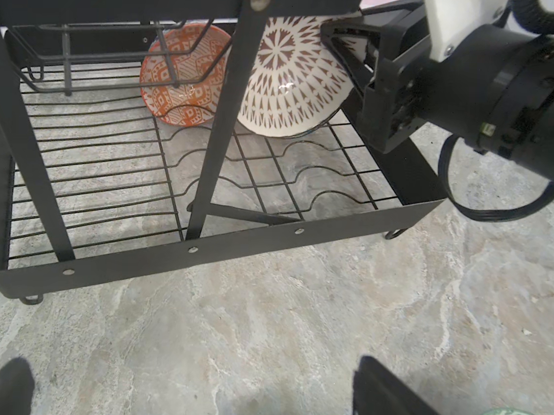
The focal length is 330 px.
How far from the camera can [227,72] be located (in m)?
0.141

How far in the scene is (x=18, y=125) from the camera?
11.3 centimetres

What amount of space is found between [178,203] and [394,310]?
23.5cm

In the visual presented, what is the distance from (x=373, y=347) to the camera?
340 mm

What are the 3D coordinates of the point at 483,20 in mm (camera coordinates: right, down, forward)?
(108, -97, 211)

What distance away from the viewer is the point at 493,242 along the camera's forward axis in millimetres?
462

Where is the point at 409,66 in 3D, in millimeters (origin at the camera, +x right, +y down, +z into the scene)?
(70, -74, 205)

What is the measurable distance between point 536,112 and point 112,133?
0.353 m

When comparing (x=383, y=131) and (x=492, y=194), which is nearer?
(x=383, y=131)

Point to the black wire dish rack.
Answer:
(239, 240)

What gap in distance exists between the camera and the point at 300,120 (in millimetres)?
311

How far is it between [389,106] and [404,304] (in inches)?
8.61

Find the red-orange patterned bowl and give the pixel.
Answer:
[199,68]

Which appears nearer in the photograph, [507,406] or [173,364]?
[173,364]

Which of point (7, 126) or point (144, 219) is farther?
point (144, 219)

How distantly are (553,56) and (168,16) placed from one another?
19.0cm

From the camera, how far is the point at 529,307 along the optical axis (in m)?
0.426

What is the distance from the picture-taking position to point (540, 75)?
194mm

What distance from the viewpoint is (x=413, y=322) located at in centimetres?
36.9
